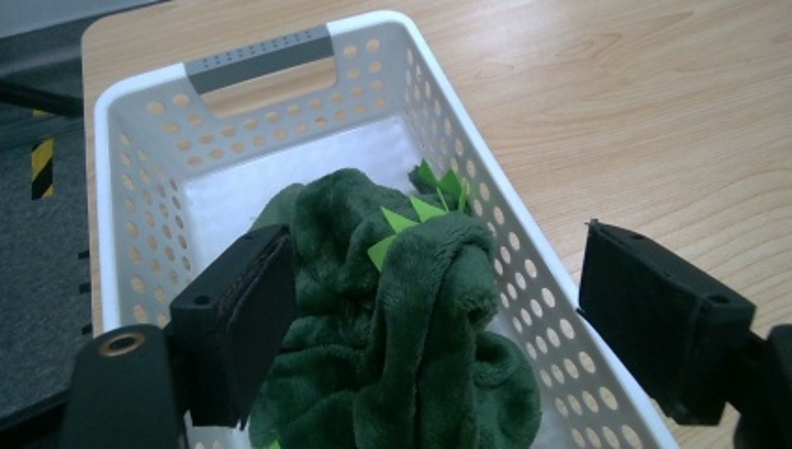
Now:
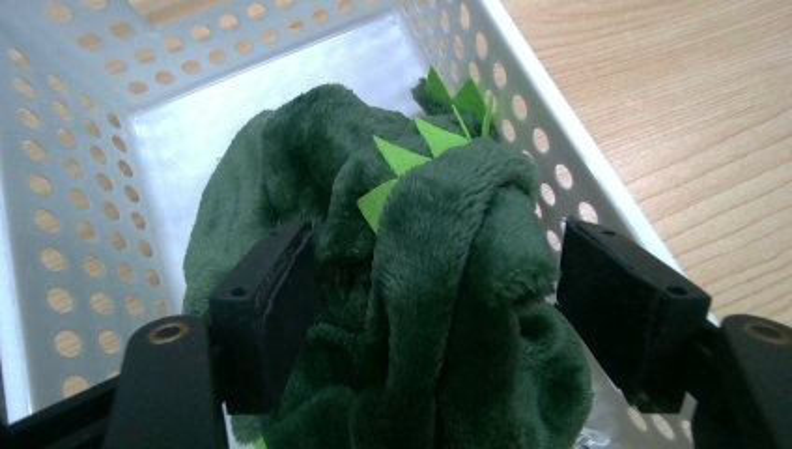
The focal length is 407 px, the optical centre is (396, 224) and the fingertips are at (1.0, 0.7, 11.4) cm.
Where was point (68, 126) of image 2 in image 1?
[147, 188]
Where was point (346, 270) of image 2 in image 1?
[354, 302]
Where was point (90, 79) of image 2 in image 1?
[163, 153]
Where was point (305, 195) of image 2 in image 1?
[326, 247]
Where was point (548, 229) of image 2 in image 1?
[507, 281]
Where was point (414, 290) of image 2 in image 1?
[405, 305]
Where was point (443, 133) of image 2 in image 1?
[429, 207]
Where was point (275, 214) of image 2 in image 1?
[301, 260]
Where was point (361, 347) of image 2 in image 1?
[362, 359]
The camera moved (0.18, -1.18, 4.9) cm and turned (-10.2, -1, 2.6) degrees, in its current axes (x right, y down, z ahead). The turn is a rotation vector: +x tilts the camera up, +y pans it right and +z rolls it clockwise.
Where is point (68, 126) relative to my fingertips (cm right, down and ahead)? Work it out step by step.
Same point in image 1: (147, 188)
Lens distortion: small
With the camera's turn undone = (147, 188) rotated by (10.2, 1, -2.6) degrees = (146, 125)
Disparity in x = 146 − 68 = 78 px
Pixels from centre = 146 − 396 = -250 px
Depth = (focal length × move right − pixels from centre × move ahead) ÷ disparity = (407 × 0.18 − (-250) × 4.9) ÷ 78 = (73.26 − (-1225)) ÷ 78 = 1298.26 ÷ 78 = 16.6 cm
Right of the camera ≈ -13.6 cm
Down from the camera ≈ -4.0 cm
From the fingertips = (right, down, depth) − fingertips = (-13.6, -4.0, 16.6) − (1.0, 0.7, 11.4) = (-14.6, -4.7, 5.2) cm
Would the fingertips close on that exact spot? no
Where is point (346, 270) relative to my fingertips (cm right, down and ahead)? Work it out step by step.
Same point in image 1: (354, 302)
Lens distortion: small
With the camera's turn undone = (354, 302) rotated by (10.2, 1, -2.6) degrees = (364, 230)
Disparity in y = 230 − 270 = -40 px
Pixels from centre = 230 − 224 = 6 px
Depth = (focal length × move down − pixels from centre × move ahead) ÷ disparity = (407 × (-1.18) − 6 × 4.9) ÷ (-40) = (-480.26 − 29.4) ÷ (-40) = -509.66 ÷ (-40) = 12.7 cm
Right of the camera = (x − centre x) × depth ÷ focal length = (346 − 396) × 12.7 ÷ 407 = -1.6 cm
Down from the camera = (y − centre y) × depth ÷ focal length = (270 − 224) × 12.7 ÷ 407 = 1.4 cm
From the fingertips = (right, down, depth) − fingertips = (-1.6, 1.4, 12.7) − (1.0, 0.7, 11.4) = (-2.6, 0.7, 1.3) cm
Would the fingertips close on that exact spot? maybe
